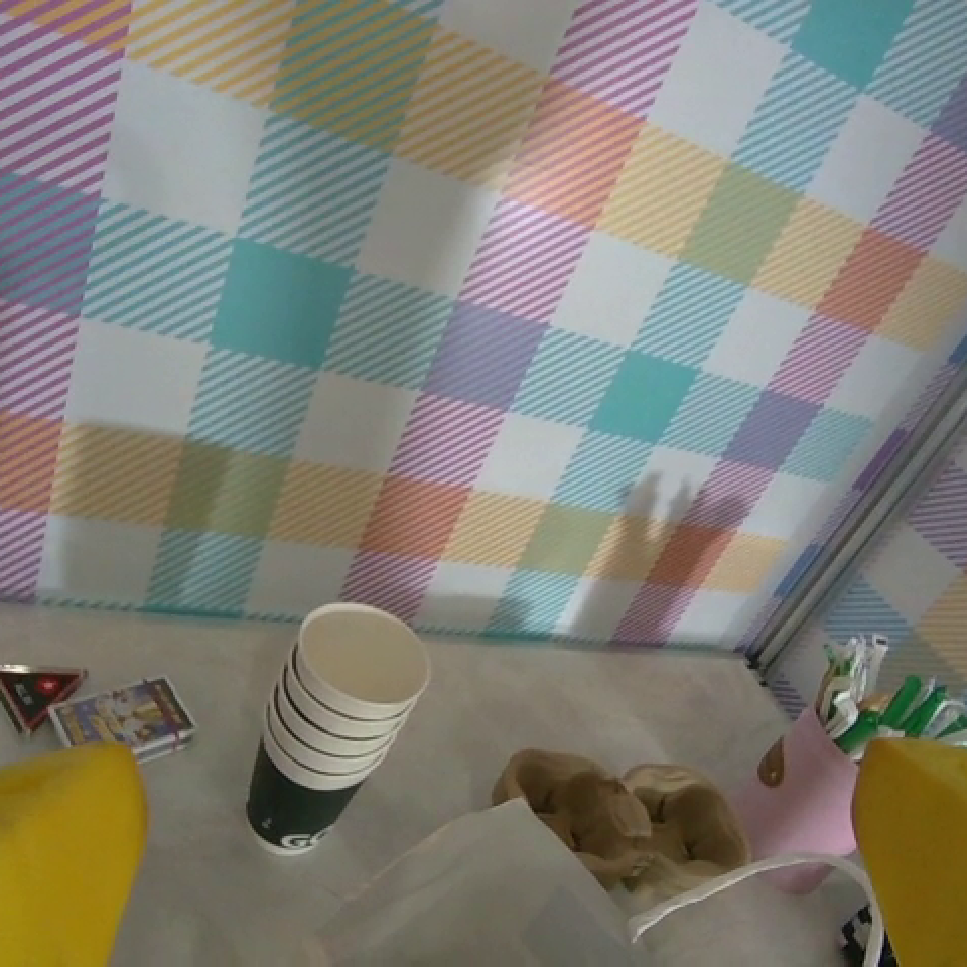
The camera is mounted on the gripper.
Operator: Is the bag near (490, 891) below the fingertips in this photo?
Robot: yes
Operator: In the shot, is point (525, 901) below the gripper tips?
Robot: yes
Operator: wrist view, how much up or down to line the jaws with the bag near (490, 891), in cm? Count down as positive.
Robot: 23.4
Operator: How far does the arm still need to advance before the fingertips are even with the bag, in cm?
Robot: 16.1
